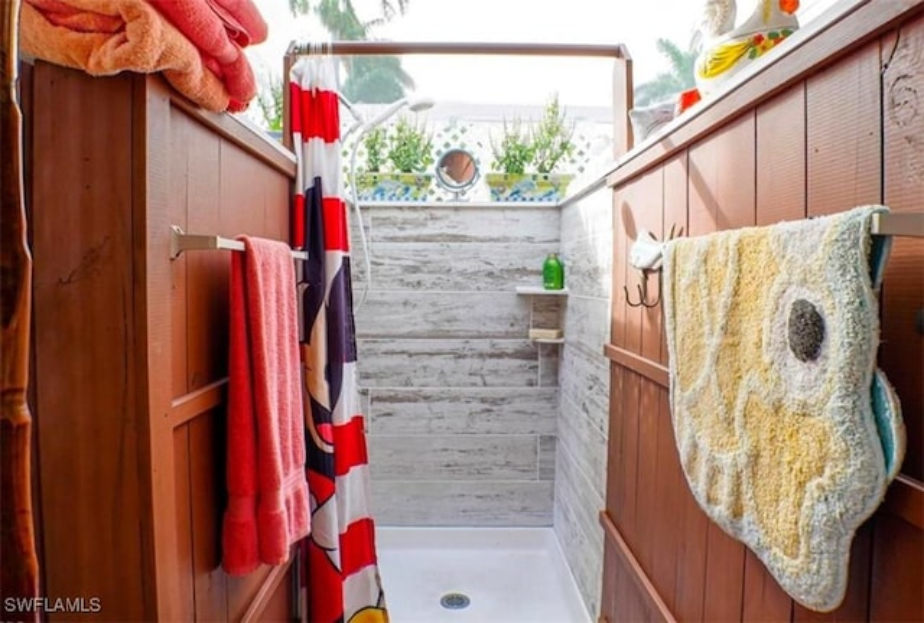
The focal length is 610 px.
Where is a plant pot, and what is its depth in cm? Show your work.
Position in the image: (527, 186)
Opposite edges: (488, 186), (566, 186)
Size in the image = 566 - 488 = 78 px
Physical size: about 32.0 cm
Distance = focal length * physical size / size in the image = 610 * 32.0 / 78 = 250.3 cm
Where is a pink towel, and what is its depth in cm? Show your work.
Position in the image: (263, 413)
Opposite edges: (254, 568), (266, 240)
Size in the image = sqrt((266 - 254)^2 + (568 - 240)^2) = 328 px
Physical size: about 70.3 cm
Distance = focal length * physical size / size in the image = 610 * 70.3 / 328 = 130.7 cm
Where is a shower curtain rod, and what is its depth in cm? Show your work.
Position in the image: (459, 49)
Opposite edges: (289, 46), (627, 49)
Size in the image = sqrt((627 - 289)^2 + (49 - 46)^2) = 338 px
Physical size: about 112.9 cm
Distance = focal length * physical size / size in the image = 610 * 112.9 / 338 = 203.8 cm
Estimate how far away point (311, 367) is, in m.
1.726
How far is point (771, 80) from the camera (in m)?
1.044
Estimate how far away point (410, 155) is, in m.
2.502
